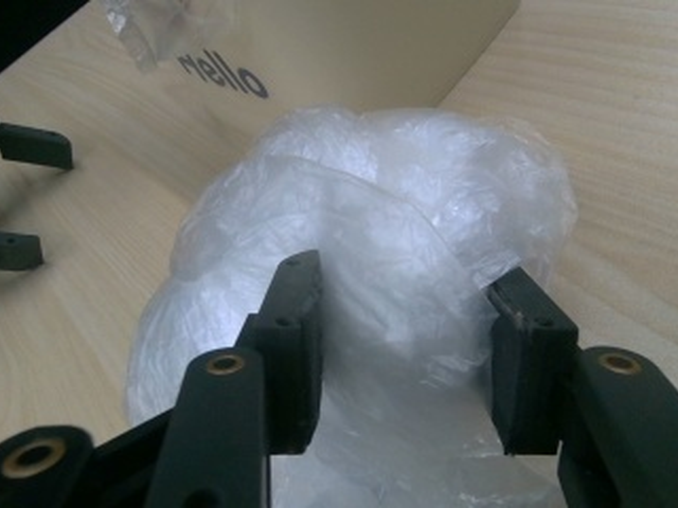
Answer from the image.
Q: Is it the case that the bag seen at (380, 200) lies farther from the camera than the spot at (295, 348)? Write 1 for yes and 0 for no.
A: 1
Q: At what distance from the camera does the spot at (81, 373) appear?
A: 208mm.
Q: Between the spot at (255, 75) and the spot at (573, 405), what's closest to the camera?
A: The spot at (573, 405).
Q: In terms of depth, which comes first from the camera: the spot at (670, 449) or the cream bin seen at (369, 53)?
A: The spot at (670, 449).
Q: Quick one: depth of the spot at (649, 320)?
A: 129mm.
